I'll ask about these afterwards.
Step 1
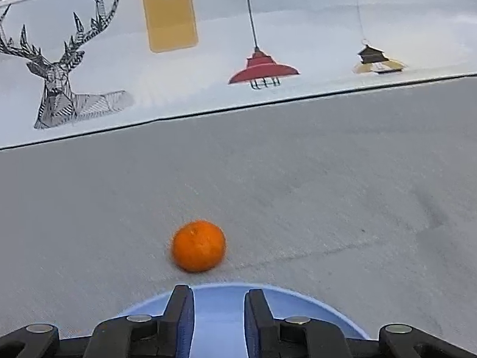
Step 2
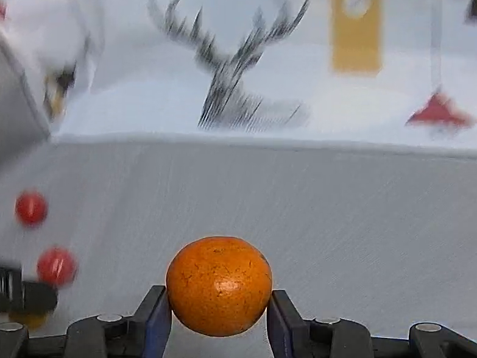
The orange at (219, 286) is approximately 3 cm in width.
